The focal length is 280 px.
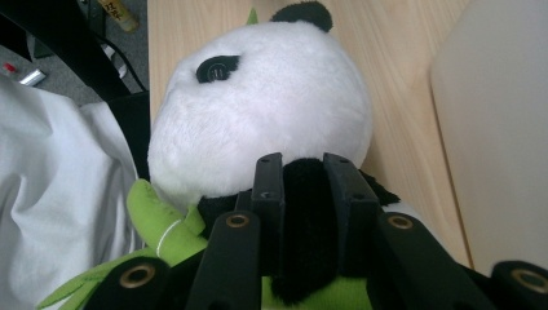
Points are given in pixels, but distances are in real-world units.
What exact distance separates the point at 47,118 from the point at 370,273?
39.0 cm

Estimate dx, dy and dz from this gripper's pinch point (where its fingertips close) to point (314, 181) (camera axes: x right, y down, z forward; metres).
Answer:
(0.006, 0.003, -0.013)

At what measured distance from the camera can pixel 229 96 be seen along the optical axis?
0.412 feet

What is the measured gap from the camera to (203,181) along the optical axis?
11.9 cm

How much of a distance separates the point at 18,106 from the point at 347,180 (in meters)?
0.390

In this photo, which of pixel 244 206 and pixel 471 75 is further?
pixel 471 75

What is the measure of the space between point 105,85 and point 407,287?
0.567m

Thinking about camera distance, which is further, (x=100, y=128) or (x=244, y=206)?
(x=100, y=128)

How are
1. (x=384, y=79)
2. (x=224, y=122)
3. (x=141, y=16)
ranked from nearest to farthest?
(x=224, y=122), (x=384, y=79), (x=141, y=16)

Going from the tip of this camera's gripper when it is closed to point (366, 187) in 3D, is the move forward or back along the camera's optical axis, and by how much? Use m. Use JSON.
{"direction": "back", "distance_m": 0.032}

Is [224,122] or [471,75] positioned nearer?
[224,122]

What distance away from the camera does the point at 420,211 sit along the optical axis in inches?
8.43

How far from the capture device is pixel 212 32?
28.1 cm

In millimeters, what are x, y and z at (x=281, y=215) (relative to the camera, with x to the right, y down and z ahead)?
(2, 16, 75)

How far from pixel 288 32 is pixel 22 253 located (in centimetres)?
30.8

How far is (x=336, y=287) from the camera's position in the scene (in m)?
0.079

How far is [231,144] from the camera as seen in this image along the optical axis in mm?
117

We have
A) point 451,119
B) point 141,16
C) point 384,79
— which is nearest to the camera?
point 451,119

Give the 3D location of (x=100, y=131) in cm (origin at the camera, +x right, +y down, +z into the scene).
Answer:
(-21.4, -3.0, 34.5)

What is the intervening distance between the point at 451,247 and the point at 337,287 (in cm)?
17.2

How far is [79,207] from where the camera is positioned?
277mm

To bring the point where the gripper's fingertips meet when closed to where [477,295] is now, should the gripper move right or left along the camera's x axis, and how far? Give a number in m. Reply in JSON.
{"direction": "right", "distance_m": 0.026}

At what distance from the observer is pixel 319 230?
0.086m

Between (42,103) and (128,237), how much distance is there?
191 mm

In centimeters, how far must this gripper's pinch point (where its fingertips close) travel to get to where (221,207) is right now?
3.3

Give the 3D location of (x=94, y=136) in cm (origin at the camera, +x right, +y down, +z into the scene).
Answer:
(-20.6, -2.2, 32.1)

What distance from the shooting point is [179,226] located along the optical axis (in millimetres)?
118
